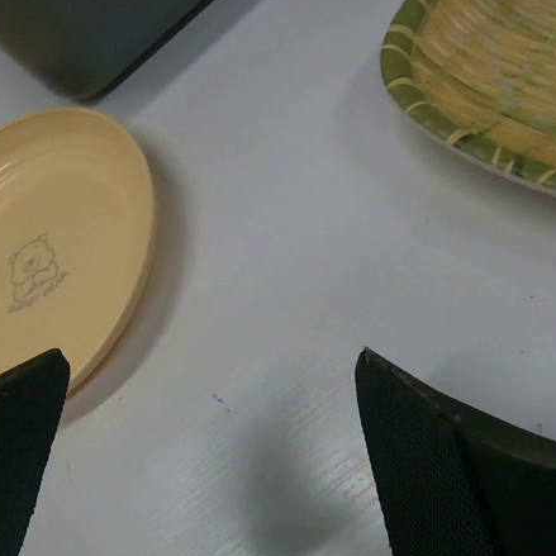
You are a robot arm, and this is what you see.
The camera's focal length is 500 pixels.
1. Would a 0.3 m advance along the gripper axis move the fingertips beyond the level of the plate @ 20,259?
yes
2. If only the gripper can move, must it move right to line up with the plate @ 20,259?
no
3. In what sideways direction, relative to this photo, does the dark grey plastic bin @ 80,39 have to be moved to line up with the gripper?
right
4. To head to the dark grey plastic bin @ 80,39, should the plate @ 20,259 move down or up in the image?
up
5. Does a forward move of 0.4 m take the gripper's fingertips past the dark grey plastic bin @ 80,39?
yes
